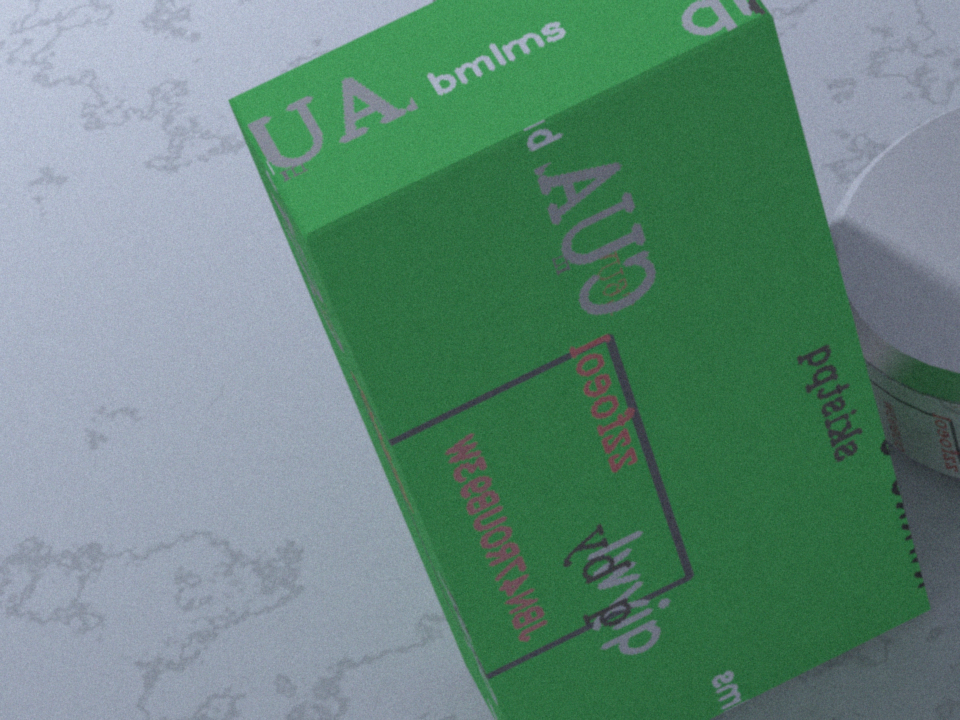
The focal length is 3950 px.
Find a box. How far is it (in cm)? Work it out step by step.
Pixel: (597, 345)
Opposite edges: (373, 443), (834, 249)
Span in pixels = √((834 - 373)² + (443 - 249)²) = 500 px
Physical span ≈ 9.2 cm
Depth = focal length · physical span / span in pixels = 3950 · 9.2 / 500 = 72.7 cm
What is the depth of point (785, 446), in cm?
73.4
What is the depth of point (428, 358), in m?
0.682
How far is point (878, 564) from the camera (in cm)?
76.7
